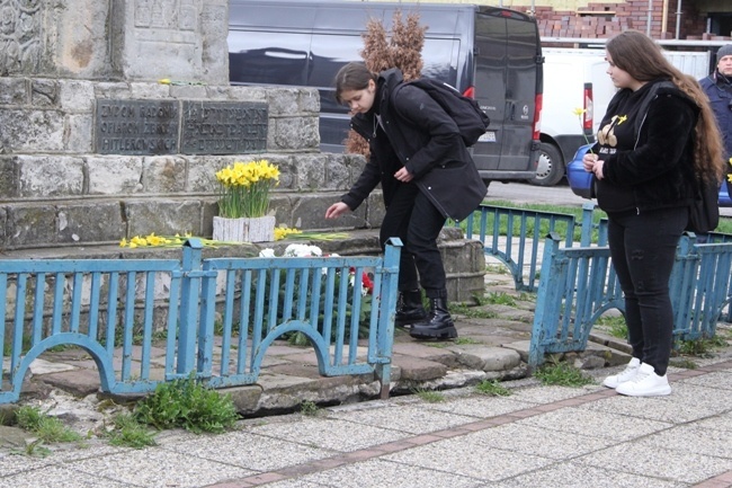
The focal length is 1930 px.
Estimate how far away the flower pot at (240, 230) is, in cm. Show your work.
Edges: (212, 229), (274, 229)
True size ≈ 34.8 cm
Size in the image = 274 − 212 = 62 px
Depth = focal length × true size ÷ size in the image = 1930 × 34.8 ÷ 62 = 1083.3 cm
